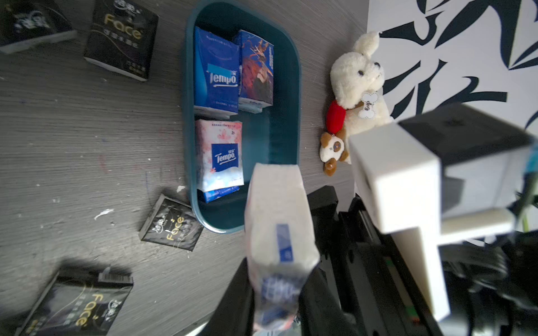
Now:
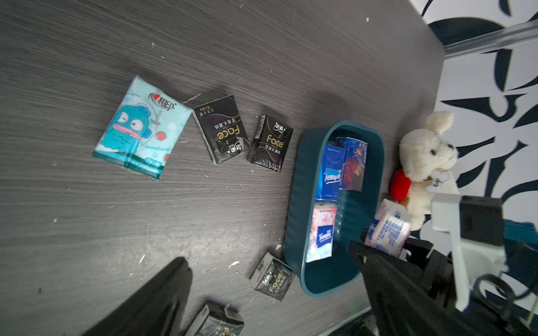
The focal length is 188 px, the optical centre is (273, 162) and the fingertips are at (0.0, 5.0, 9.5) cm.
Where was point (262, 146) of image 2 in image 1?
[98, 29]
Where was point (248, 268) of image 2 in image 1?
[134, 218]
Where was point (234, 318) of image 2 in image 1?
[114, 281]
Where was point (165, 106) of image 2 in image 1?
out of view
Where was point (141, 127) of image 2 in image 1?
out of view
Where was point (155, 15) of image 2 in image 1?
out of view
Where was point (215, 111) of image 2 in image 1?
out of view
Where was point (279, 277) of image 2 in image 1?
[180, 221]
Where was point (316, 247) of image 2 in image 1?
[214, 171]
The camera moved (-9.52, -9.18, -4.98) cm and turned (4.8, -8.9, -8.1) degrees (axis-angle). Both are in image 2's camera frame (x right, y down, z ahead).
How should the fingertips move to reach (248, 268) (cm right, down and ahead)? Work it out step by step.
Match in image 1: (134, 218)
Lens distortion: small
With the camera's turn undone = (134, 218) rotated by (-4.8, 8.9, 8.1) degrees = (165, 212)
Shift in x = 165 - 248 = -83 px
Pixels from centre = 165 - 273 = -108 px
Depth = (focal length * move right - pixels from centre * move ahead) / shift = (188 * (-9.52) - (-108) * (-4.98)) / (-83) = (-1789.76 - 537.84) / (-83) = -2327.6 / (-83) = 28.0 cm
Right of the camera: about -3.7 cm
Down from the camera: about 14.9 cm
From the fingertips = (right, down, depth) - fingertips = (-3.7, 14.9, 28.0) - (0.0, 5.0, 9.5) = (-3.7, 9.9, 18.5) cm
Would the fingertips close on that exact spot? no
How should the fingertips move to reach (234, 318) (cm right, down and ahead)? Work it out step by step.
Match in image 1: (114, 281)
Lens distortion: small
With the camera's turn undone = (114, 281) rotated by (-4.8, 8.9, 8.1) degrees = (138, 268)
Shift in x = 138 - 234 = -96 px
Pixels from centre = 138 - 273 = -135 px
Depth = (focal length * move right - pixels from centre * move ahead) / shift = (188 * (-9.52) - (-135) * (-4.98)) / (-96) = (-1789.76 - 672.3) / (-96) = -2462.06 / (-96) = 25.6 cm
Right of the camera: about -5.3 cm
Down from the camera: about 20.0 cm
From the fingertips = (right, down, depth) - fingertips = (-5.3, 20.0, 25.6) - (0.0, 5.0, 9.5) = (-5.3, 15.0, 16.1) cm
Would the fingertips close on that exact spot? no
